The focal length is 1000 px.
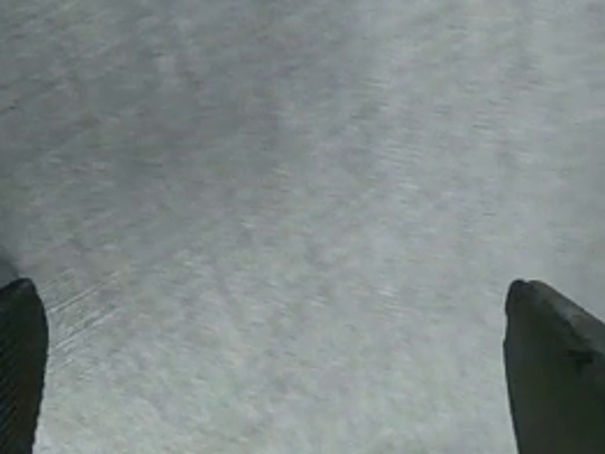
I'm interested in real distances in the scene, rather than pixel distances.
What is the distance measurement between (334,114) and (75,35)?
0.167 feet

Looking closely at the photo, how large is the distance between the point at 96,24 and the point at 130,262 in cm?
4.2

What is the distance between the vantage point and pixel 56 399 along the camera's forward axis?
0.169 metres

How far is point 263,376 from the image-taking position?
0.194 m

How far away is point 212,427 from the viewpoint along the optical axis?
0.193 m

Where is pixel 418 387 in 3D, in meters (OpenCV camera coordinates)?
(0.025, 0.035, 0.224)

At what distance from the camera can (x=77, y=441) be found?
17.5cm

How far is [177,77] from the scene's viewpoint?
0.498ft

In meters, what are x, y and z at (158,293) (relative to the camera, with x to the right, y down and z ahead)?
(-0.024, 0.011, 0.170)

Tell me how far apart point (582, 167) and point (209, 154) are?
0.095 metres

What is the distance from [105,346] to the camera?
0.554ft

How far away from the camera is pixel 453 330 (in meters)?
0.220

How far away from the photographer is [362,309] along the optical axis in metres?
0.201

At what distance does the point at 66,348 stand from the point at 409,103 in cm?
7.4

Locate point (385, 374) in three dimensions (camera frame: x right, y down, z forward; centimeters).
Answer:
(1.7, 3.1, 21.5)

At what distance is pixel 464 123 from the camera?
0.192 meters
